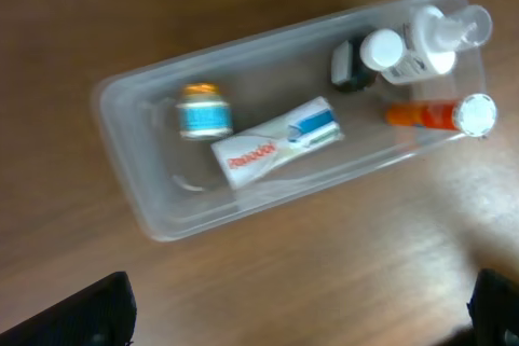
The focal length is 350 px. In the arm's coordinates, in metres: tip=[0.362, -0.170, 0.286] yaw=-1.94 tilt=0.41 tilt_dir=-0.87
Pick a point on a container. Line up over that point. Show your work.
Container: at (268, 69)
Where the gripper would land: (251, 175)
Error right in the picture ≈ 0.020 m
Error up in the picture ≈ 0.109 m
Picture right, in the arm's axes = (cos(yaw), sin(yaw)) = (cos(-1.94), sin(-1.94)) = (-0.361, -0.933)
Picture up, in the arm's axes = (-sin(yaw), cos(yaw)) = (0.933, -0.361)
Move = error right · picture right + error up · picture up = 0.020 · (-0.361, -0.933) + 0.109 · (0.933, -0.361) = (0.094, -0.058) m
New position = tip + move = (0.362, -0.170) + (0.094, -0.058) = (0.456, -0.228) m
Distance to move = √(0.094² + (-0.058)²) = 0.110 m
Lined up before the move (within 0.02 m)? 0.110 ≥ 0.02, so no
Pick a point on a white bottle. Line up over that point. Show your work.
White bottle: at (438, 35)
Where the gripper would land: (251, 175)
Error right in the picture ≈ 0.145 m
Error up in the picture ≈ 0.121 m
Picture right, in the arm's axes = (cos(yaw), sin(yaw)) = (cos(-1.94), sin(-1.94)) = (-0.361, -0.933)
Picture up, in the arm's axes = (-sin(yaw), cos(yaw)) = (0.933, -0.361)
Move = error right · picture right + error up · picture up = 0.145 · (-0.361, -0.933) + 0.121 · (0.933, -0.361) = (0.061, -0.179) m
New position = tip + move = (0.362, -0.170) + (0.061, -0.179) = (0.423, -0.349) m
Distance to move = √(0.061² + (-0.179)²) = 0.189 m
Lined up before the move (within 0.02 m)? 0.189 ≥ 0.02, so no
